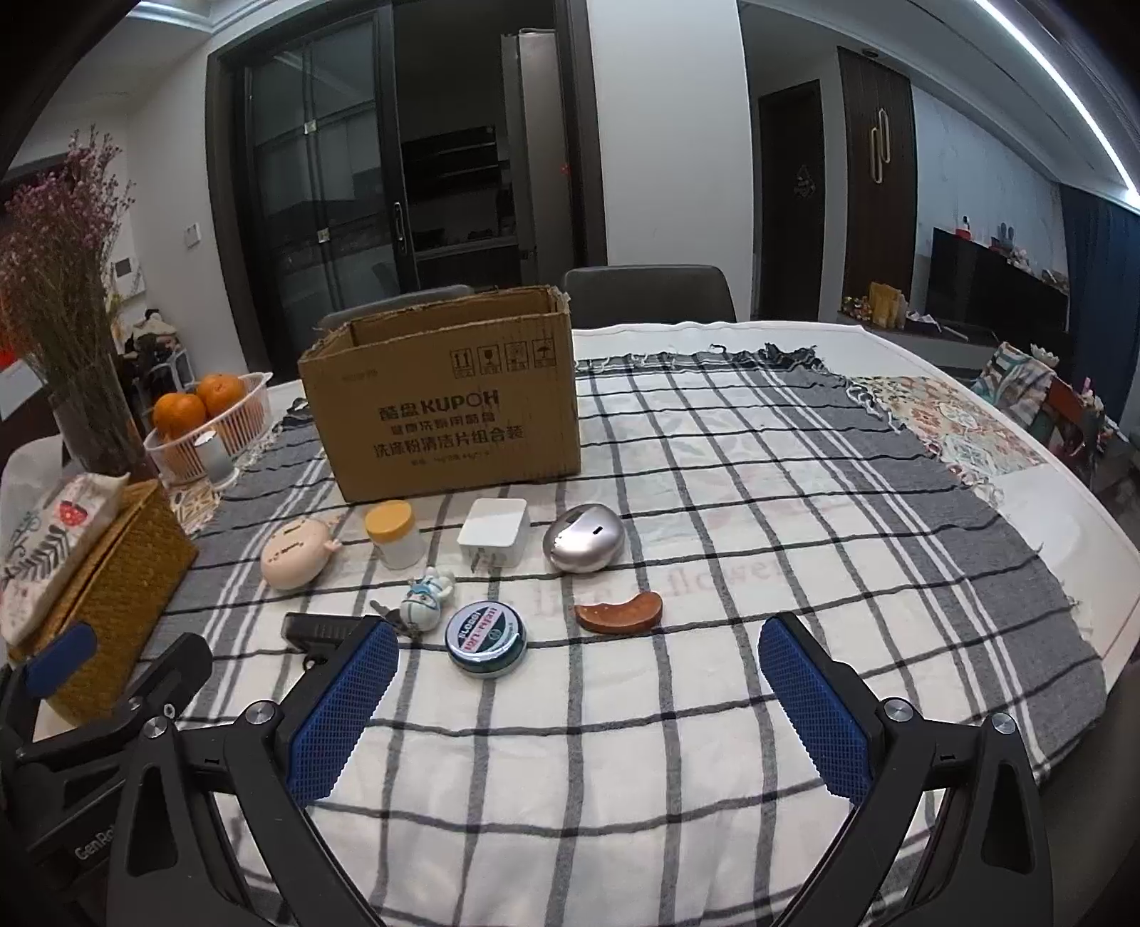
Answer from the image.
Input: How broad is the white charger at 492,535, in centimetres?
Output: 4.9
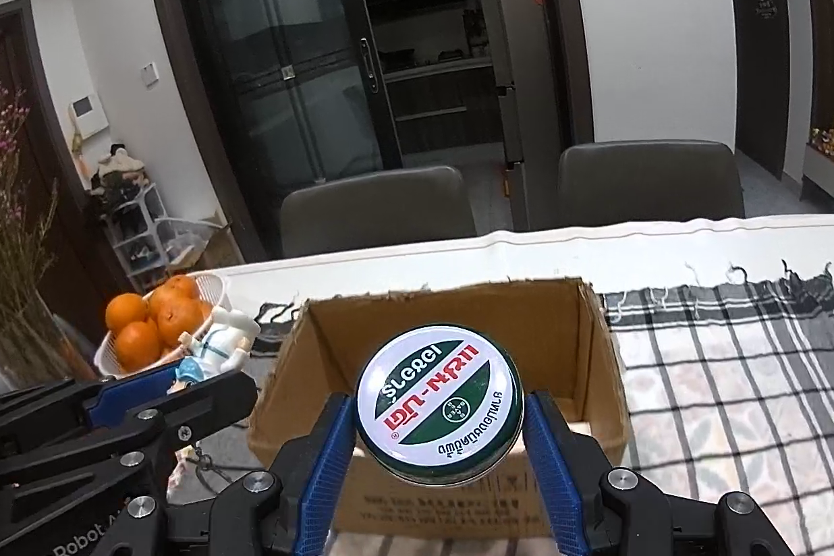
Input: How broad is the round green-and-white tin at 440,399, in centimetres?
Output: 4.5
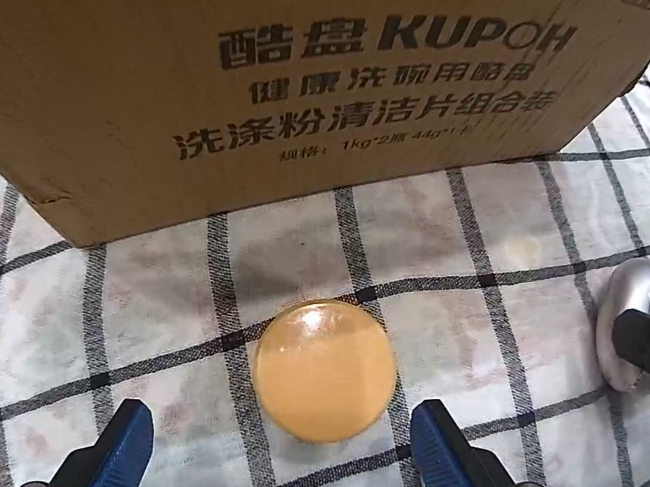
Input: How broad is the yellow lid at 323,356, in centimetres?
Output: 3.9
